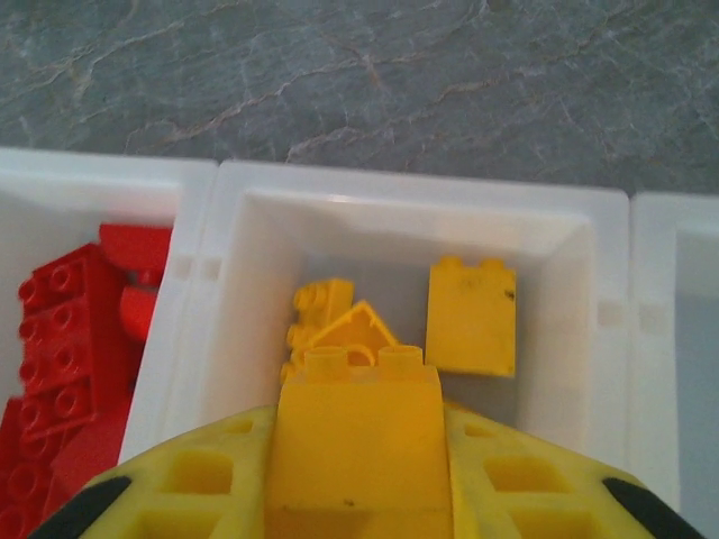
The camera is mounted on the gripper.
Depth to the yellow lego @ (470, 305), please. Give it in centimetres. I'd estimate 16.0 centimetres.
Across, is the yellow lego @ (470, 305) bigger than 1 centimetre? yes
